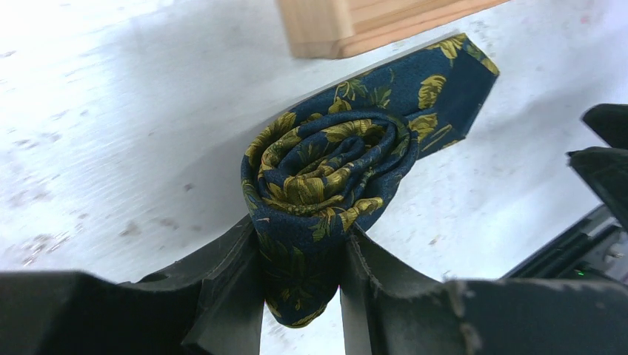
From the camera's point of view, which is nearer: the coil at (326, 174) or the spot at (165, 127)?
coil at (326, 174)
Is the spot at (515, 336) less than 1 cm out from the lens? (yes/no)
no
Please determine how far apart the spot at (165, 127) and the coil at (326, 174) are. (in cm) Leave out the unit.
7.7
